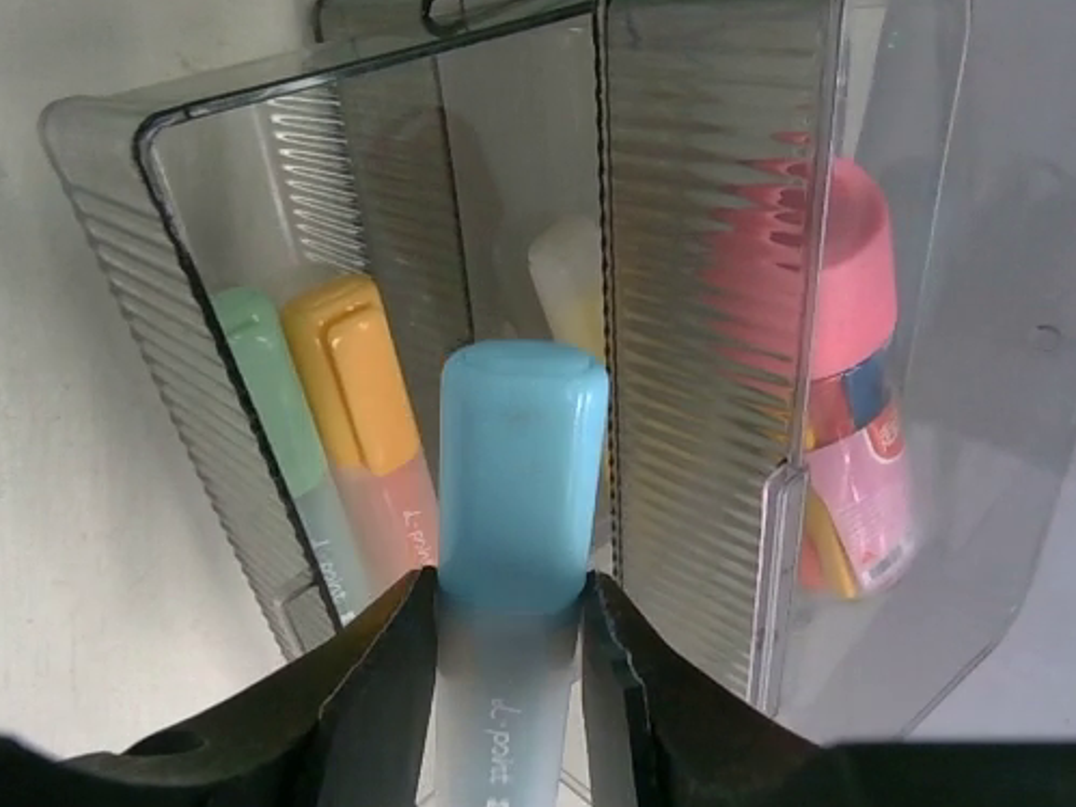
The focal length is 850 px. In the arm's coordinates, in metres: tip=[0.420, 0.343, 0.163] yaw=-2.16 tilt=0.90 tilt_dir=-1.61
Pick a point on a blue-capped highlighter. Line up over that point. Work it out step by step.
Blue-capped highlighter: pixel (522, 400)
Going straight down, the gripper lands at: (308, 474)
Error right in the image ≈ -0.009 m, ignoring height (the point only appears right of the landing spot because of the viewpoint)
Error up in the image ≈ 0.040 m
Image right, in the arm's axes = (cos(yaw), sin(yaw)) = (cos(-2.16), sin(-2.16)) = (-0.556, -0.831)
Image up, in the arm's axes = (-sin(yaw), cos(yaw)) = (0.831, -0.556)
Move = error right × image right + error up × image up = -0.009 × (-0.556, -0.831) + 0.040 × (0.831, -0.556) = (0.038, -0.015) m
Target = tip + move = (0.420, 0.343) + (0.038, -0.015) = (0.458, 0.328) m
Length of the move = √(0.038² + (-0.015)²) = 0.041 m
Lined up before the move (within 0.02 m)? 0.041 ≥ 0.02, so no
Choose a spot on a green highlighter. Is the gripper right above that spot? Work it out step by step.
Green highlighter: pixel (249, 316)
Going straight down, the gripper lands at: (308, 474)
Error right in the image ≈ -0.008 m
Error up in the image ≈ 0.038 m
Image right, in the arm's axes = (cos(yaw), sin(yaw)) = (cos(-2.16), sin(-2.16)) = (-0.556, -0.831)
Image up, in the arm's axes = (-sin(yaw), cos(yaw)) = (0.831, -0.556)
Move = error right × image right + error up × image up = -0.008 × (-0.556, -0.831) + 0.038 × (0.831, -0.556) = (0.036, -0.014) m
Target = tip + move = (0.420, 0.343) + (0.036, -0.014) = (0.456, 0.329) m
Length of the move = √(0.036² + (-0.014)²) = 0.039 m
Lined up (within 0.02 m)? 0.039 ≥ 0.02, so no
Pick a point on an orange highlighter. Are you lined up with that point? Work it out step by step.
Orange highlighter: pixel (335, 324)
Going straight down, the gripper lands at: (308, 474)
Error right in the image ≈ 0.011 m
Error up in the image ≈ 0.032 m
Image right, in the arm's axes = (cos(yaw), sin(yaw)) = (cos(-2.16), sin(-2.16)) = (-0.556, -0.831)
Image up, in the arm's axes = (-sin(yaw), cos(yaw)) = (0.831, -0.556)
Move = error right × image right + error up × image up = 0.011 × (-0.556, -0.831) + 0.032 × (0.831, -0.556) = (0.020, -0.027) m
Target = tip + move = (0.420, 0.343) + (0.020, -0.027) = (0.440, 0.316) m
Length of the move = √(0.020² + (-0.027)²) = 0.034 m
Lined up (within 0.02 m)? 0.034 ≥ 0.02, so no
